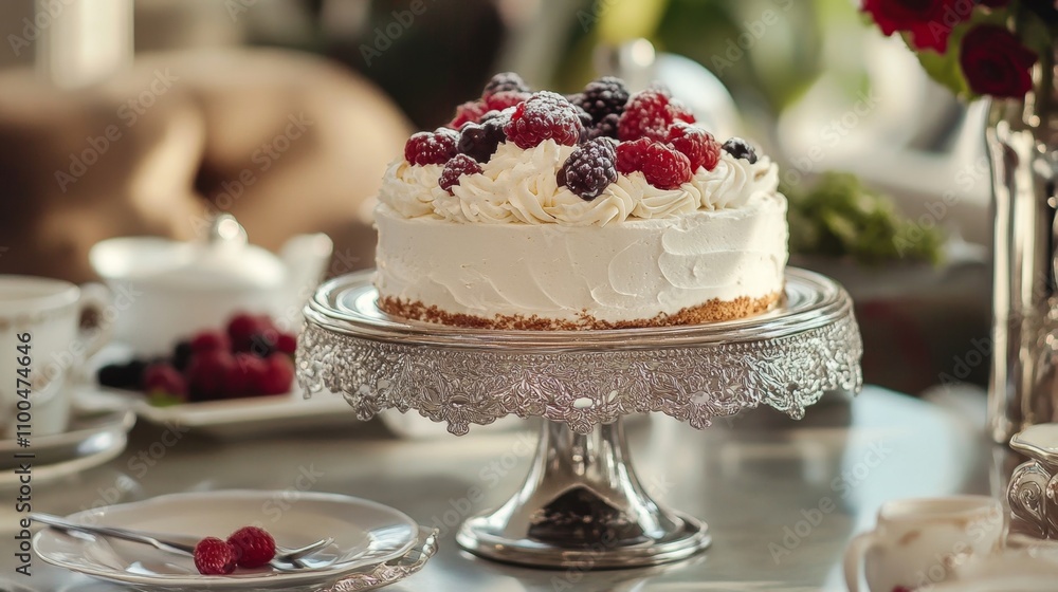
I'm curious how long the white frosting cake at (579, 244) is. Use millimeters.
171 mm.
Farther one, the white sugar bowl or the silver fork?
The white sugar bowl.
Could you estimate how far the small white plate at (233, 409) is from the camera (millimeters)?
1035 mm.
